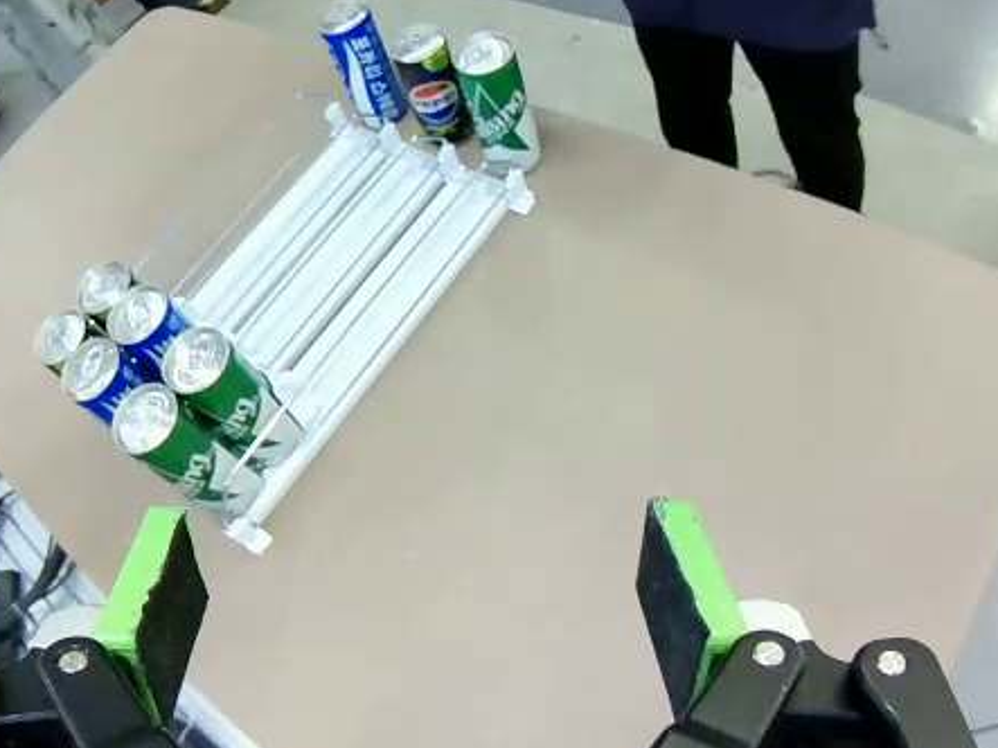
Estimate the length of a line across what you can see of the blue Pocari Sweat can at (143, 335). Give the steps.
Real span ≈ 4.6 cm
Edge pixels: (127, 351), (173, 307)
Span in the image = √((173 − 127)² + (351 − 307)²) = 64 px
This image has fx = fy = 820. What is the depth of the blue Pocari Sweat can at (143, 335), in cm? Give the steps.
Depth = focal length × real span ÷ span in the image = 820 × 4.6 ÷ 64 = 58.9 cm
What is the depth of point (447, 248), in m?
0.709
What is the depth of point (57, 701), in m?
0.091
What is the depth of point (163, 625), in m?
0.124
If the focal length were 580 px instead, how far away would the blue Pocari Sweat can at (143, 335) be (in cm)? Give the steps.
Depth = focal length × real span ÷ span in the image = 580 × 4.6 ÷ 64 = 41.7 cm
